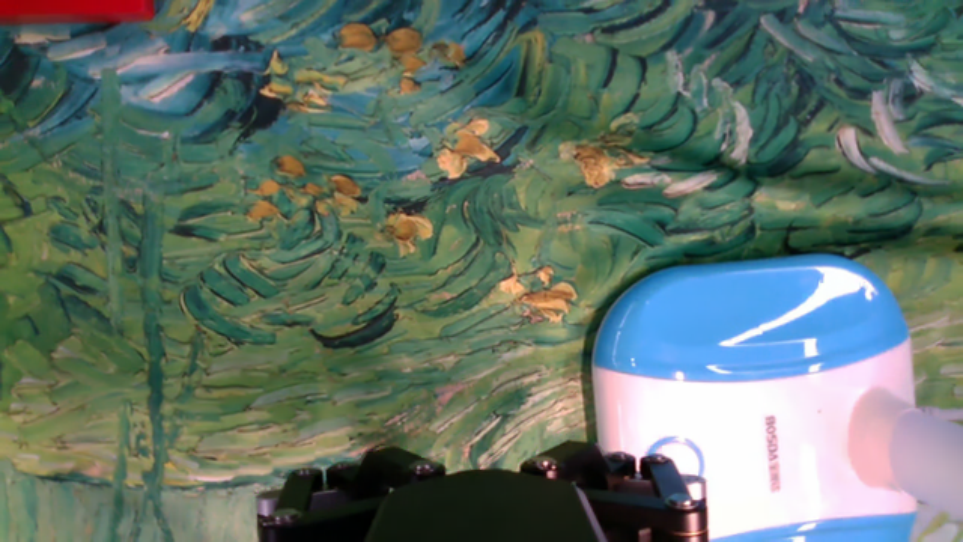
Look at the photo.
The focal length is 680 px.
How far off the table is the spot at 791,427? 3.1 centimeters
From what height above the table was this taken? 32.2 centimeters
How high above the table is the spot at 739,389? 2.9 centimeters
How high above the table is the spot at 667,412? 2.6 centimeters
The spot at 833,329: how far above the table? 2.5 centimeters
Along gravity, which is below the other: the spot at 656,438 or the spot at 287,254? the spot at 287,254
